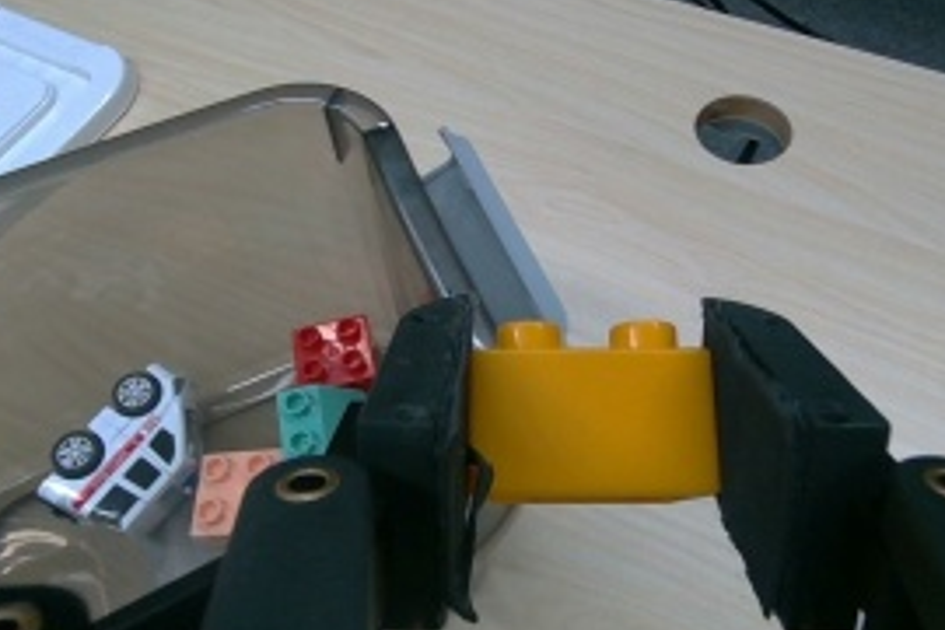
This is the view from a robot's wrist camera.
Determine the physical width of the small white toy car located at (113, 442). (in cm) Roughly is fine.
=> 4 cm.
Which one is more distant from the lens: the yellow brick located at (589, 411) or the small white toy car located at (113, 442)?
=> The small white toy car.
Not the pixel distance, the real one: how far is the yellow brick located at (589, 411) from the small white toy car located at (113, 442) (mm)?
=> 241 mm.
